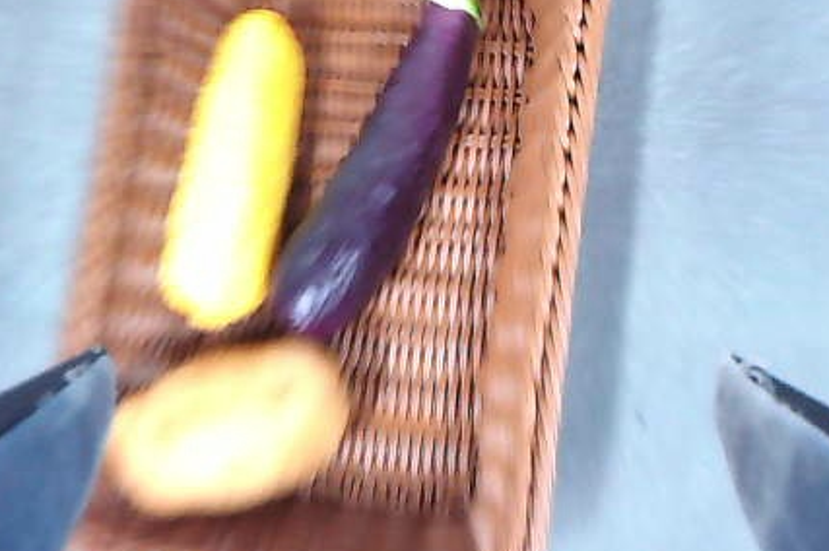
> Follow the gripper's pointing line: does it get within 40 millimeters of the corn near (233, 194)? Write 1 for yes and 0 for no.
0
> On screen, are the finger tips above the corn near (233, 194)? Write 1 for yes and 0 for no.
0
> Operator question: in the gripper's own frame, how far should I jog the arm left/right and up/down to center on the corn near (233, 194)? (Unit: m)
left by 0.078 meters, down by 0.048 meters
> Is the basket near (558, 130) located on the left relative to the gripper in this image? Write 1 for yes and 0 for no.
0
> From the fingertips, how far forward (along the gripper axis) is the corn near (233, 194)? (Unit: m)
0.207 meters
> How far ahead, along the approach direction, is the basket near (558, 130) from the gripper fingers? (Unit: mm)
184 millimeters
